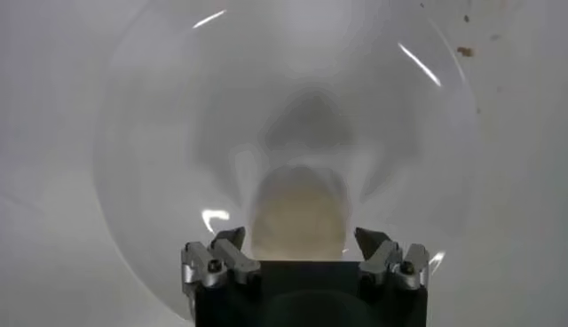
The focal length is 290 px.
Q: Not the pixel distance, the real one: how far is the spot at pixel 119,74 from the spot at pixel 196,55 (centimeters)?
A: 6.8
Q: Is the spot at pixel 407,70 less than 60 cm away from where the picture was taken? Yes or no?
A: Yes
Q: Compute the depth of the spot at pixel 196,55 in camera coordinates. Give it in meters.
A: 0.242
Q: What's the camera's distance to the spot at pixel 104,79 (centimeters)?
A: 24.5
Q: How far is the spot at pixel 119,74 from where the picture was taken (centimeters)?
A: 24.4
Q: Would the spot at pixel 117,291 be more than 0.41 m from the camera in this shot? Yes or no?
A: No
